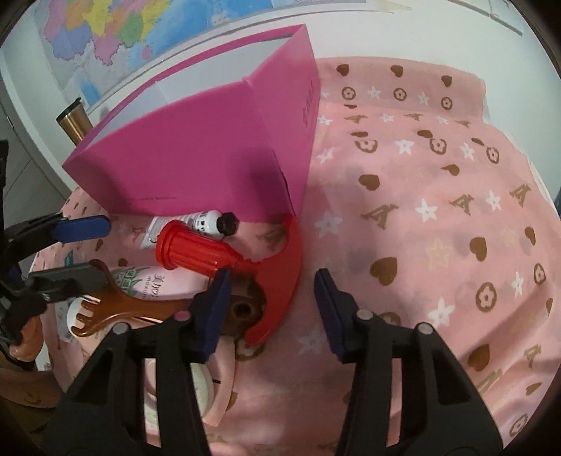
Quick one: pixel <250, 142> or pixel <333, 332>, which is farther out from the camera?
pixel <250, 142>
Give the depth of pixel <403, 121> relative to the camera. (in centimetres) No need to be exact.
20 centimetres
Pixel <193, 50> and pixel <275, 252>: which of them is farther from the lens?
pixel <193, 50>
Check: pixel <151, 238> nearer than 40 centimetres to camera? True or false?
true
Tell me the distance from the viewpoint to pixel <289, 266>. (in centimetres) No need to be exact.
12 centimetres
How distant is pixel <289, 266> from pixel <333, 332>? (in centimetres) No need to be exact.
5 centimetres
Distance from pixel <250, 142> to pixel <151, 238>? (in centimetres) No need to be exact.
14 centimetres
